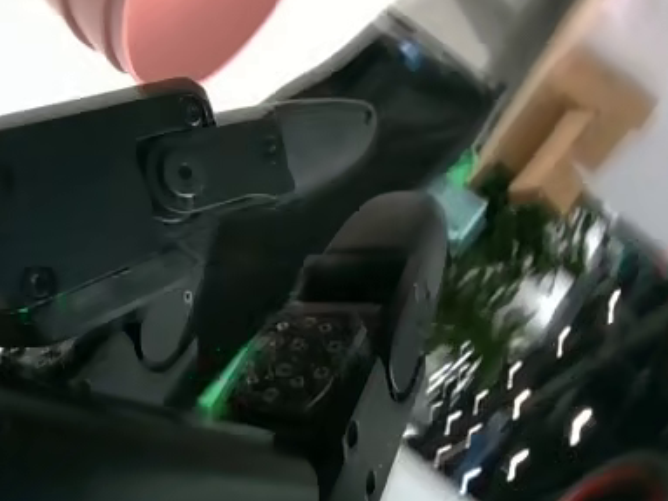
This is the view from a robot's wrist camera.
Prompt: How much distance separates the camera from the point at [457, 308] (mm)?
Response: 3740 mm

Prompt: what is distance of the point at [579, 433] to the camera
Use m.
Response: 4.951 m

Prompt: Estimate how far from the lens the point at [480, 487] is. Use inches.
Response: 207.7 in

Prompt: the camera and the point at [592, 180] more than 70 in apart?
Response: yep

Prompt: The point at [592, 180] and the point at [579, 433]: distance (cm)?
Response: 314.5 cm

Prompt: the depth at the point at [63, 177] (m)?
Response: 0.082 m

